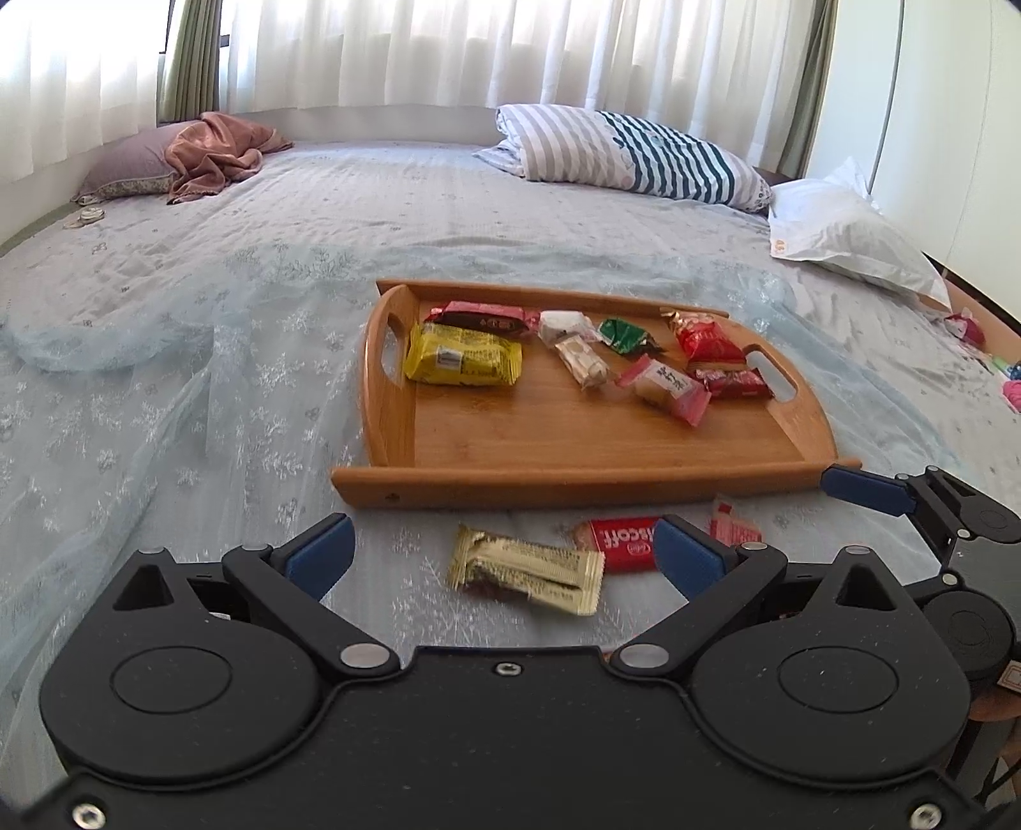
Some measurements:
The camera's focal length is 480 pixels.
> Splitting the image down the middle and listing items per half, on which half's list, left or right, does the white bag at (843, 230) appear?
right
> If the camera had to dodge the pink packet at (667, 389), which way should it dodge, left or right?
left
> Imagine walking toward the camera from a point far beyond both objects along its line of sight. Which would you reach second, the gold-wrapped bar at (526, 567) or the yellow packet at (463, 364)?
the gold-wrapped bar
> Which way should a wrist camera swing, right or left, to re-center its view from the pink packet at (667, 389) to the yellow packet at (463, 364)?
left
